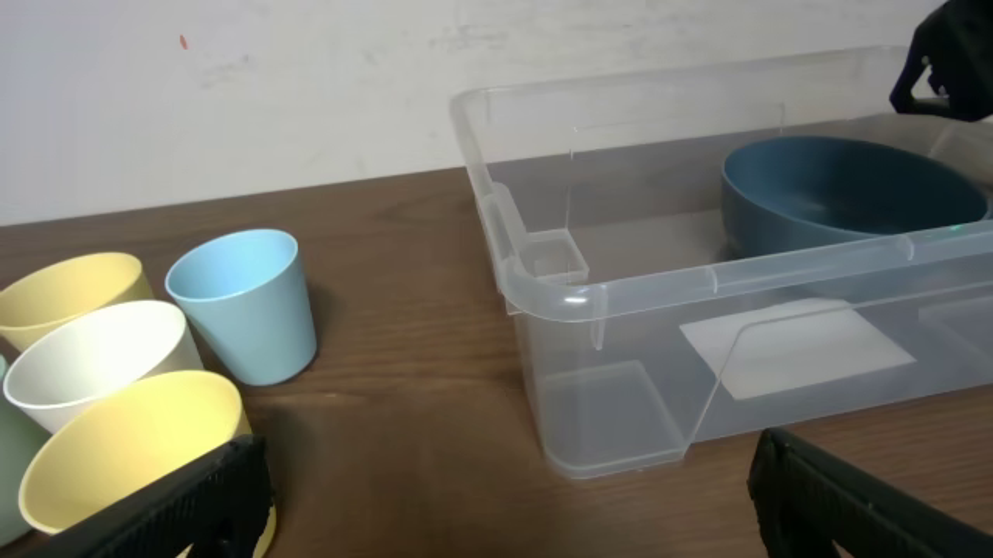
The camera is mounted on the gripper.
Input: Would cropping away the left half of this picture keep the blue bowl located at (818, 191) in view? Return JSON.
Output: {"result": "yes"}
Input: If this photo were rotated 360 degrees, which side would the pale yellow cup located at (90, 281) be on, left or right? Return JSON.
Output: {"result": "left"}
